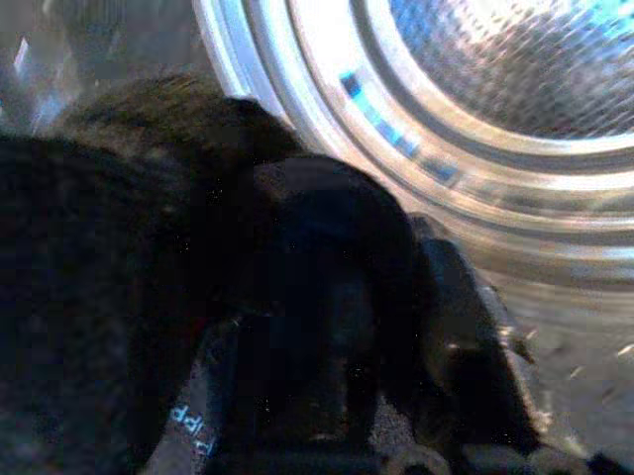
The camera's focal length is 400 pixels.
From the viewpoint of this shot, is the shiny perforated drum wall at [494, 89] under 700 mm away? Yes
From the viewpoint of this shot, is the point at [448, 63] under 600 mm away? Yes
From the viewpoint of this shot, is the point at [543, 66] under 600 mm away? Yes
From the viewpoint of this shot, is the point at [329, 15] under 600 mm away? Yes
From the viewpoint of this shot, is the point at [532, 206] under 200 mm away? No
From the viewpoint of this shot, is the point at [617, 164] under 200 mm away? No
